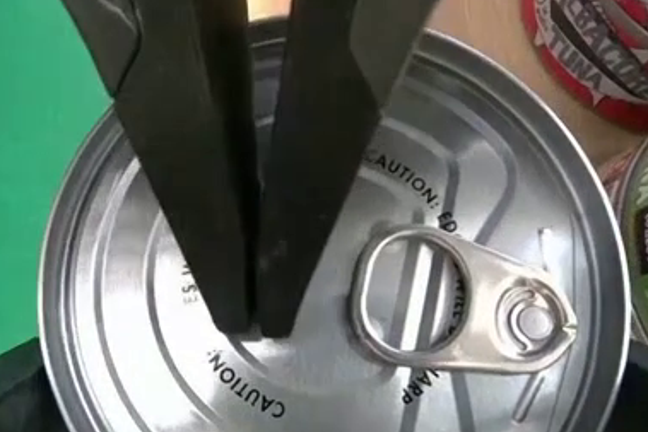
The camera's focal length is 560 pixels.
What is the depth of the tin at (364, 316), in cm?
8.1
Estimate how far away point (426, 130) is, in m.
0.087
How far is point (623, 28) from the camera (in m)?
0.135
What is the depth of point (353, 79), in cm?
6.1
